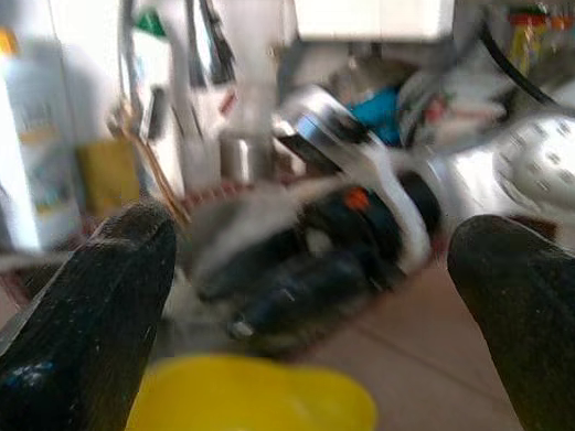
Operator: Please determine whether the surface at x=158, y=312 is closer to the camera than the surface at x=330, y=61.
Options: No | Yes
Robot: Yes
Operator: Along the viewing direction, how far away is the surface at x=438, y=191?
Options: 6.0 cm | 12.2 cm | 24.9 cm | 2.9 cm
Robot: 24.9 cm
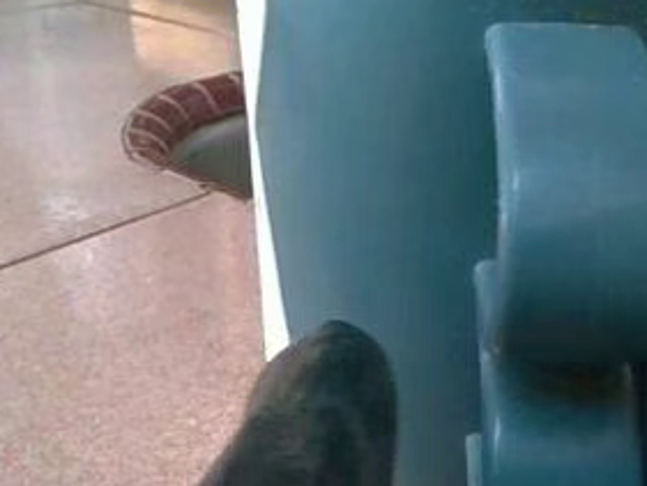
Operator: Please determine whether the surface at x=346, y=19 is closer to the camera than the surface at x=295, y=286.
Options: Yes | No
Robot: Yes
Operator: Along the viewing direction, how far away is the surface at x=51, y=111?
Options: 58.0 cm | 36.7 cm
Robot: 36.7 cm
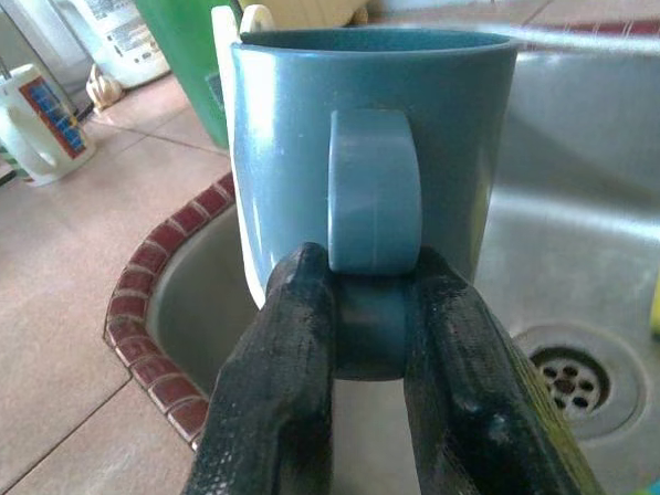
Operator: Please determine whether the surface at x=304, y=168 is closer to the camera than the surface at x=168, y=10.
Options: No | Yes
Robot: Yes
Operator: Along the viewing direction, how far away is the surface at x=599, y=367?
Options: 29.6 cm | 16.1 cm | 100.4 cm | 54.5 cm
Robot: 29.6 cm
